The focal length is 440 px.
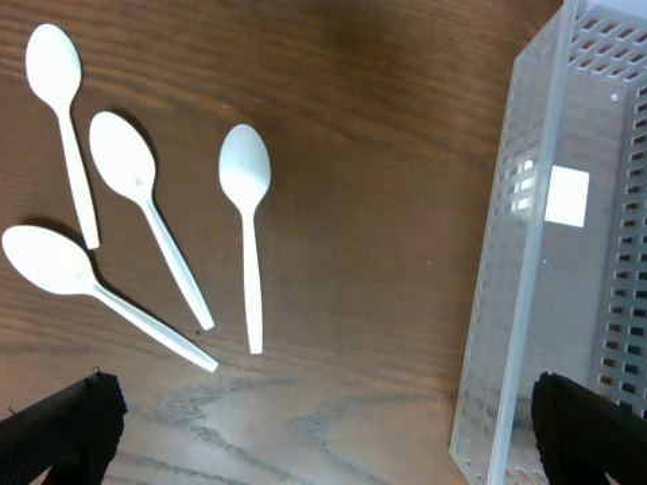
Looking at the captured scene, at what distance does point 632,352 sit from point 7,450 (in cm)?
36.7

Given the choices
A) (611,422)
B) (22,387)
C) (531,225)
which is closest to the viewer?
(611,422)

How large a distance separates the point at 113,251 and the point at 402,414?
243mm

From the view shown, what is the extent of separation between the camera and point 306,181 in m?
0.33

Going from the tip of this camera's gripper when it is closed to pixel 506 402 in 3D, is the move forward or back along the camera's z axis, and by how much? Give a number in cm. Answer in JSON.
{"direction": "forward", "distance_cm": 15.3}

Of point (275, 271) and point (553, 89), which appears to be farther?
point (275, 271)

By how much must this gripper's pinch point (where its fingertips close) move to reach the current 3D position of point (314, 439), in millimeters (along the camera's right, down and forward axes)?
(-5, 111, 224)

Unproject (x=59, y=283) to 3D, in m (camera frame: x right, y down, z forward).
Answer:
(-0.184, 0.029, 0.302)

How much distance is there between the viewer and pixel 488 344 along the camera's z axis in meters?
0.29

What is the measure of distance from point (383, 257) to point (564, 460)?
251 mm

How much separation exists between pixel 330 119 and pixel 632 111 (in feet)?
0.81

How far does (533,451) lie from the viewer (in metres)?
0.34

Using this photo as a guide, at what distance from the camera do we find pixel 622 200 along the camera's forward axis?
0.35m

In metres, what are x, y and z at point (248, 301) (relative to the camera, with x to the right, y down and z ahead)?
(-0.055, 0.043, 0.320)

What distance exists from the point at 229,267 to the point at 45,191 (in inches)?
5.59

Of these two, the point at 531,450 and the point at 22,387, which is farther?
the point at 531,450

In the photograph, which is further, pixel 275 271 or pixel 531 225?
pixel 275 271

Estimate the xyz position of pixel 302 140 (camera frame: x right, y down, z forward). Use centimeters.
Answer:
(-1.6, -7.7, 33.2)

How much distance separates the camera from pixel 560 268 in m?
0.34

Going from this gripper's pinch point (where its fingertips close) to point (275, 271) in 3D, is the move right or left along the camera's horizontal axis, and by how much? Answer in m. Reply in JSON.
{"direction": "left", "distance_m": 0.034}

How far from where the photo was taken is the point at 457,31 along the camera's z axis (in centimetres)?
35.0

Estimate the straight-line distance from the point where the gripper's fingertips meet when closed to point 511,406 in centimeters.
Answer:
19.7

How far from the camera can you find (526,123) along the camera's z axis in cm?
29.9

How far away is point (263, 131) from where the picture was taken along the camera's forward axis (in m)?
0.33

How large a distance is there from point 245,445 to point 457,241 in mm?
218

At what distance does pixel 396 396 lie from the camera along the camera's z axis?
327mm

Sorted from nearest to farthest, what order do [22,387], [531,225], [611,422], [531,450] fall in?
[611,422] < [531,225] < [22,387] < [531,450]
